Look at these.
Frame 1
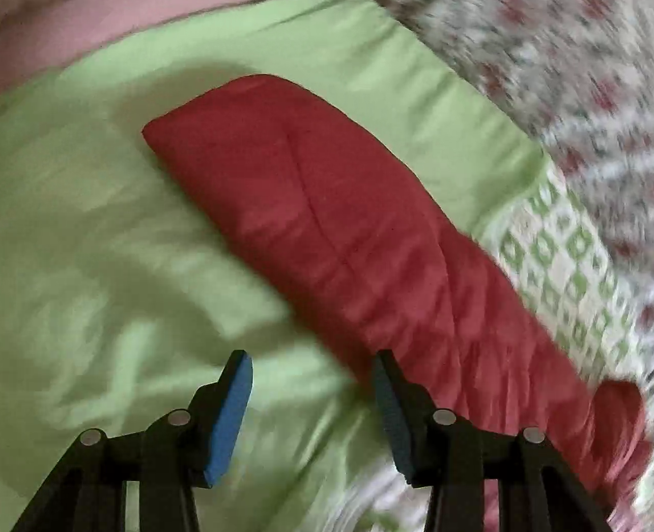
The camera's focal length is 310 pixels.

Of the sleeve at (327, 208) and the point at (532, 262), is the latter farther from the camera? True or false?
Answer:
True
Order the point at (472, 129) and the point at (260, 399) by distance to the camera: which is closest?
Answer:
The point at (260, 399)
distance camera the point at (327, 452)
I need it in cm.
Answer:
Approx. 12.0 centimetres
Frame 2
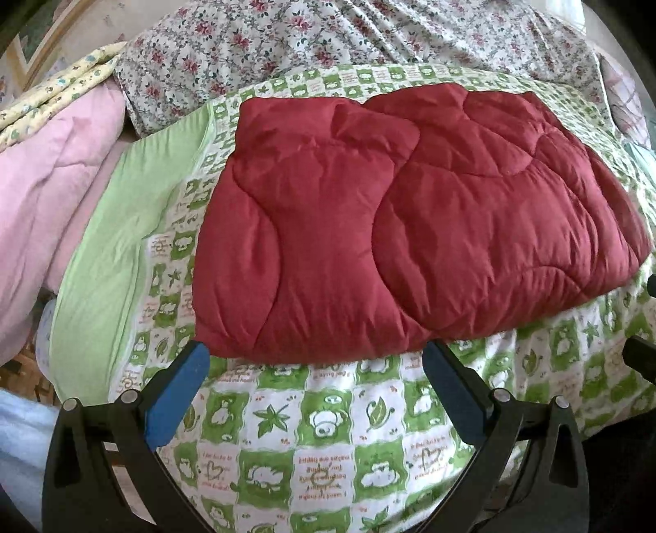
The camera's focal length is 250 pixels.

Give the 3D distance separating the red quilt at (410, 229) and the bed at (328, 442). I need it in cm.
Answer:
Approx. 15.4 centimetres
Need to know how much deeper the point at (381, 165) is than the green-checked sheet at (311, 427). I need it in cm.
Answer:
Approx. 2.6 centimetres
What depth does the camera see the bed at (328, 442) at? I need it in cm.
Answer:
Approx. 14.6 centimetres
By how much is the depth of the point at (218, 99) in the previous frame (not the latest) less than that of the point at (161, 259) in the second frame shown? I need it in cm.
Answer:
16.9 centimetres
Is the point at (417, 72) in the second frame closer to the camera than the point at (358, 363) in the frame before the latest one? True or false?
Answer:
False
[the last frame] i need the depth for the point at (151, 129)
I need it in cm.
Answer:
Approx. 55.3 centimetres
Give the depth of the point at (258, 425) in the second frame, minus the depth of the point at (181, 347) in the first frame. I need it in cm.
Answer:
4.3 centimetres
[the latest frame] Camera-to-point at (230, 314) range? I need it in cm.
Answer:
Approx. 16.6 centimetres
